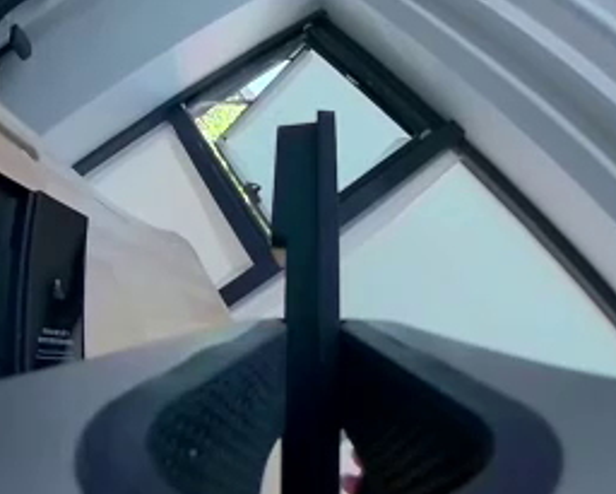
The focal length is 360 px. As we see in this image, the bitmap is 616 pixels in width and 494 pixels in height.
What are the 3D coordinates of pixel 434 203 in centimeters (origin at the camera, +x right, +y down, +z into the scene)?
(47.1, -14.9, 131.3)

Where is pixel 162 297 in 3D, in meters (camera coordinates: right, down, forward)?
(-0.263, 0.099, 0.655)

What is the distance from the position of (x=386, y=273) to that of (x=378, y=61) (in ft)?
2.966

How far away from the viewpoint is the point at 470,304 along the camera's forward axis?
1229mm

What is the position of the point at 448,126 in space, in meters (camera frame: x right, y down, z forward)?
(0.543, -0.439, 1.274)

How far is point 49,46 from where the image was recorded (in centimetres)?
137.7

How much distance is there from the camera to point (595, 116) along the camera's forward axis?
948 mm

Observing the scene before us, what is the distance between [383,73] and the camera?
139.4cm

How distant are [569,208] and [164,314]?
3.920 feet

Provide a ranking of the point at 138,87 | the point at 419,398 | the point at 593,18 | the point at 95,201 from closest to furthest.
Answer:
the point at 419,398
the point at 95,201
the point at 593,18
the point at 138,87

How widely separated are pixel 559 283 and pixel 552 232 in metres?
0.184

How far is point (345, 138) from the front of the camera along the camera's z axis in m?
1.567

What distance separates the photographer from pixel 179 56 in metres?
1.299

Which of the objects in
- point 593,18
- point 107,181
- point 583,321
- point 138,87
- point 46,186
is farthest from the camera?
point 107,181

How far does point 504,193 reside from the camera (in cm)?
124.7

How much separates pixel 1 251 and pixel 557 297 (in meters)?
1.470

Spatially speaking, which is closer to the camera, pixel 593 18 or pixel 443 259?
pixel 593 18

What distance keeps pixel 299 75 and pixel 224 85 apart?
403mm

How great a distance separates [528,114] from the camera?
100.3cm

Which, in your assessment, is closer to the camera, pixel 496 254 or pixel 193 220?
pixel 496 254

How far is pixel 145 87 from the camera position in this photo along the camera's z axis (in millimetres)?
1335

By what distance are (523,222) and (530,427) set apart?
4.584 ft

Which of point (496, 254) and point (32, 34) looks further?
point (32, 34)
